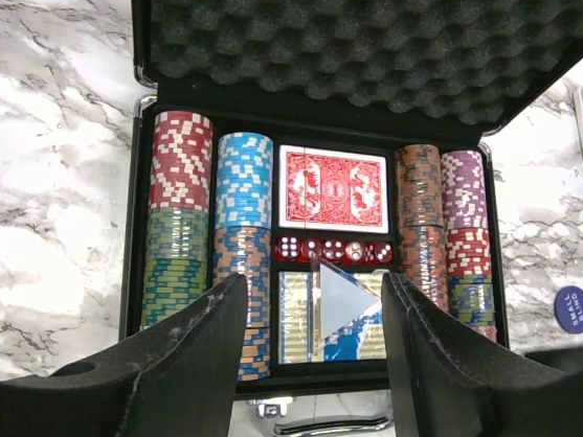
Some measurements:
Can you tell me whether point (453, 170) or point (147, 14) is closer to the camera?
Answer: Point (147, 14).
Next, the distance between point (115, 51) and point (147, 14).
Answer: 0.099 m.
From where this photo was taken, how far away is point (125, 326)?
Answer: 0.289 m.
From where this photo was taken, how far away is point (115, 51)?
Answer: 0.362 m.
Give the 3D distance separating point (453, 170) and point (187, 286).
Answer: 0.233 m.
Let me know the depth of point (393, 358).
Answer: 0.122 m.
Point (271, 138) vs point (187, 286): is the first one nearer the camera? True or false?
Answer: False.
